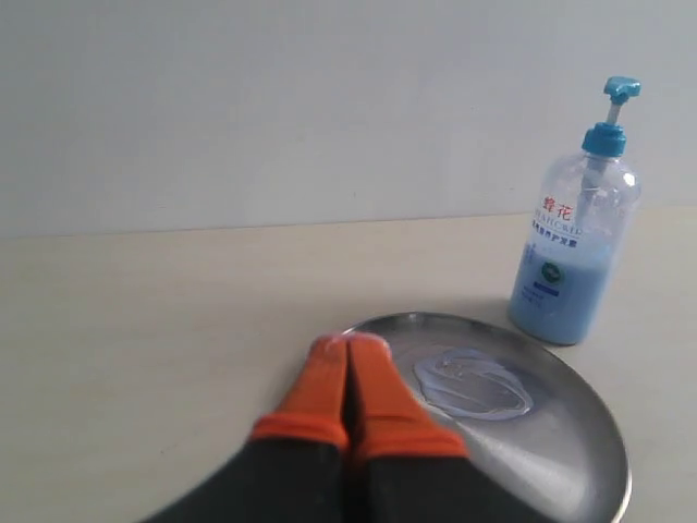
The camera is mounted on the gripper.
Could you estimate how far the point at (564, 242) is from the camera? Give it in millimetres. Approximately 504 mm.
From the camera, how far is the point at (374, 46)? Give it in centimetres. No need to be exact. I'd say 65 cm.
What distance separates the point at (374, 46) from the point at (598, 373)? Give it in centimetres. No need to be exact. Roughly 43 cm in a straight line.
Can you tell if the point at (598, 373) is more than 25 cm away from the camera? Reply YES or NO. YES
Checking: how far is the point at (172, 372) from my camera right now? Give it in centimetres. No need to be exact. The camera is 47 cm from the point at (172, 372).
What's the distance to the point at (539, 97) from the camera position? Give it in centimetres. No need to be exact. Around 74 cm.
